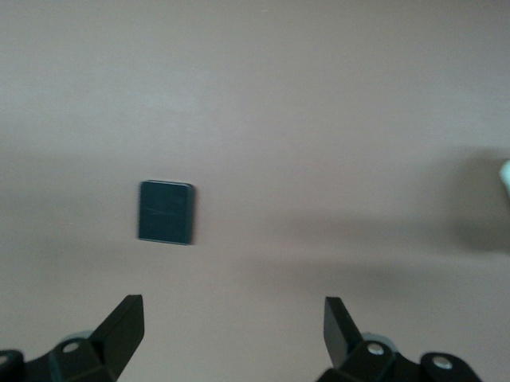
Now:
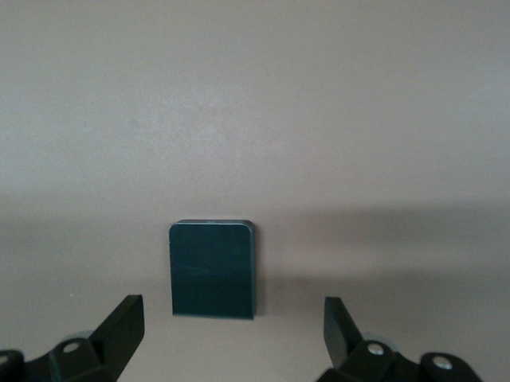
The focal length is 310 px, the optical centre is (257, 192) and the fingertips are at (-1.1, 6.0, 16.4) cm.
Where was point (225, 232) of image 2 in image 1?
[175, 189]
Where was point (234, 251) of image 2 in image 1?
[179, 201]
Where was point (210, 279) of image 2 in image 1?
[163, 218]
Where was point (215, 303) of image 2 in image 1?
[165, 233]
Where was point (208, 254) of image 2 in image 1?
[163, 202]
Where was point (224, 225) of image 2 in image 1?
[174, 185]
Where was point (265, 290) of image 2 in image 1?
[198, 228]
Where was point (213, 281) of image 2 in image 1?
[165, 219]
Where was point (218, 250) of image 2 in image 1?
[169, 200]
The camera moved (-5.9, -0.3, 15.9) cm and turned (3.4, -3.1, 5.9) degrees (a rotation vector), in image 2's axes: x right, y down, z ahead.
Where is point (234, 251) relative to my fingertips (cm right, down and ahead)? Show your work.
Match in image 1: (179, 201)
Lens distortion: small
With the camera's turn undone = (179, 201) rotated by (-3.4, 3.1, -5.9) degrees = (199, 226)
Parallax in x = 199 - 234 = -35 px
Pixels from centre = 199 - 257 = -58 px
Depth = (focal length · move right - pixels from centre · move ahead) / parallax = (310 · (-5.9) - (-58) · 15.9) / (-35) = (-1829 - (-922.2)) / (-35) = -906.8 / (-35) = 25.9 cm
Right of the camera = (x - centre x) · depth / focal length = (234 - 257) · 25.9 / 310 = -1.9 cm
Down from the camera = (y - centre y) · depth / focal length = (251 - 192) · 25.9 / 310 = 4.9 cm
Offset = (right, down, depth) - fingertips = (-1.9, 4.9, 25.9) - (-1.1, 6.0, 16.4) = (-0.8, -1.1, 9.5) cm
Is that point where the fingertips would close? no
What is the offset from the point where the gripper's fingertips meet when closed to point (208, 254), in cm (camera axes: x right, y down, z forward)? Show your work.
Match in image 1: (163, 202)
Lens distortion: small
With the camera's turn undone = (163, 202) rotated by (-3.4, 3.1, -5.9) degrees = (183, 229)
Parallax in x = 183 - 208 = -25 px
Pixels from centre = 183 - 257 = -74 px
Depth = (focal length · move right - pixels from centre · move ahead) / parallax = (310 · (-5.9) - (-74) · 15.9) / (-25) = (-1829 - (-1176.6)) / (-25) = -652.4 / (-25) = 26.1 cm
Right of the camera = (x - centre x) · depth / focal length = (208 - 257) · 26.1 / 310 = -4.1 cm
Down from the camera = (y - centre y) · depth / focal length = (254 - 192) · 26.1 / 310 = 5.2 cm
Offset = (right, down, depth) - fingertips = (-4.1, 5.2, 26.1) - (-1.1, 6.0, 16.4) = (-3.0, -0.8, 9.7) cm
Is that point where the fingertips would close? no
